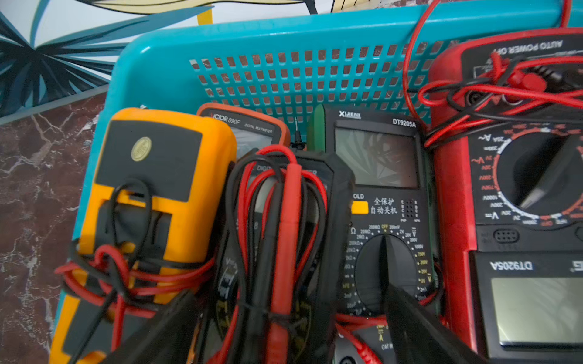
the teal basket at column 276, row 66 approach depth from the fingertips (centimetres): 12.9
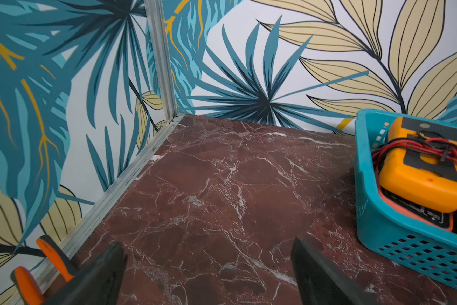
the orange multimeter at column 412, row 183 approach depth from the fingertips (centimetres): 9.3
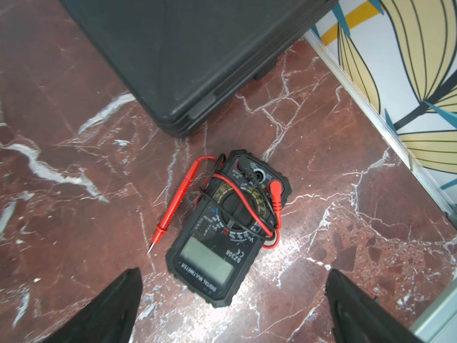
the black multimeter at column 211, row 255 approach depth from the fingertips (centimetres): 5.2
